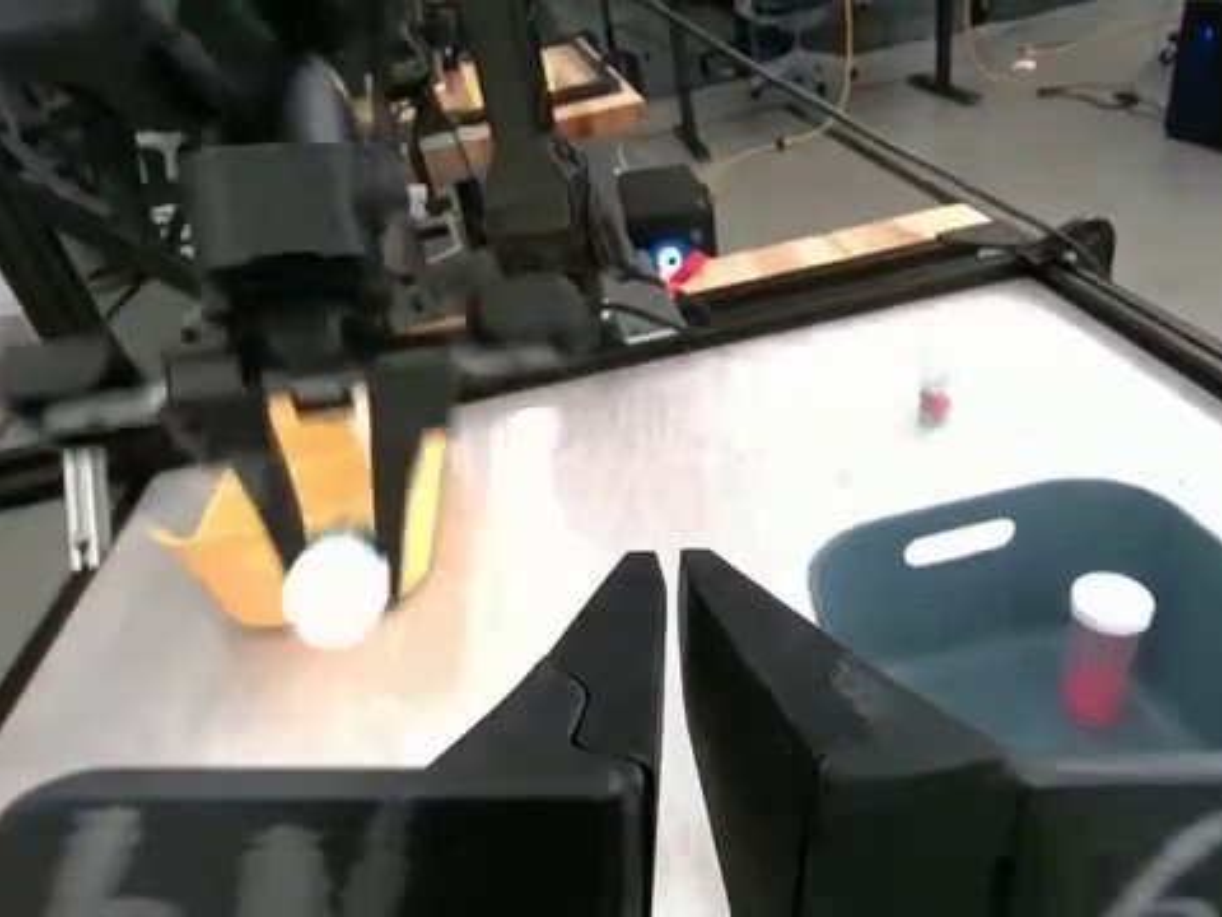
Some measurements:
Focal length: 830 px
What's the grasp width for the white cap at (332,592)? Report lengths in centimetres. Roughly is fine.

3 centimetres

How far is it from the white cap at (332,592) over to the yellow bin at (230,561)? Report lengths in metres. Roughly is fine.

0.21 metres

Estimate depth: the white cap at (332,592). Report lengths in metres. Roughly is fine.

0.24 metres

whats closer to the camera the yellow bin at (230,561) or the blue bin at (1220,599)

the blue bin

